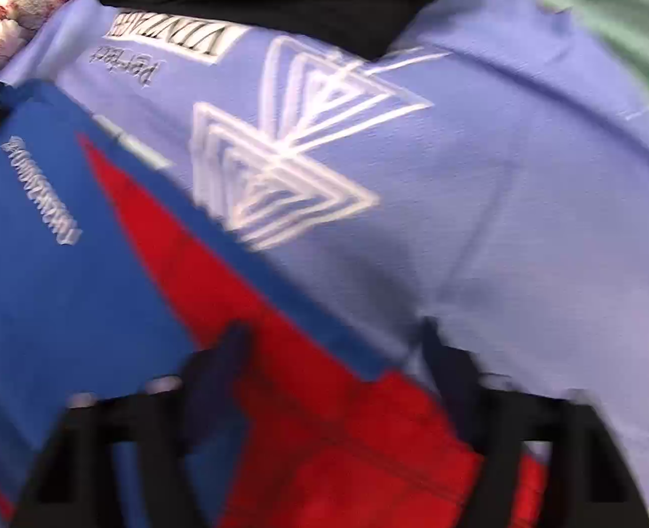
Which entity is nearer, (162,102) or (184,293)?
(184,293)

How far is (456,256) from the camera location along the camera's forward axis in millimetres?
141

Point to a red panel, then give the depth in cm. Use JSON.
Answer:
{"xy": [337, 443], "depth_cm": 12.3}

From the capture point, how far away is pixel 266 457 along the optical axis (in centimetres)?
11.9

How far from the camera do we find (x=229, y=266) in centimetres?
14.4

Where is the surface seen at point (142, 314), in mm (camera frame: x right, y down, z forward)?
(-87, 25, 127)

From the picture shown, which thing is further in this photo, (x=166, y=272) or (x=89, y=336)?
(x=166, y=272)

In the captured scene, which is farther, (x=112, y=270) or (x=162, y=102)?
(x=162, y=102)

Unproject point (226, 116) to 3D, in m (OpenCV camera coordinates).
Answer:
(-0.058, -0.085, 0.158)

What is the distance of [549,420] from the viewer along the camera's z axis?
0.063 metres

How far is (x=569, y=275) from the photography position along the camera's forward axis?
0.435ft

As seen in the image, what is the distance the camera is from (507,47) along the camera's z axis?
150 mm

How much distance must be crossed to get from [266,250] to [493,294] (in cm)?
11.4

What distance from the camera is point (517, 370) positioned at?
5.11 inches

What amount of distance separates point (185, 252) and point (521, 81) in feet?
0.761

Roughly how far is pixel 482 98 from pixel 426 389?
0.168 meters

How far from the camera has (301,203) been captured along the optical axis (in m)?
0.150

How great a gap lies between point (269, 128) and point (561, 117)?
190mm
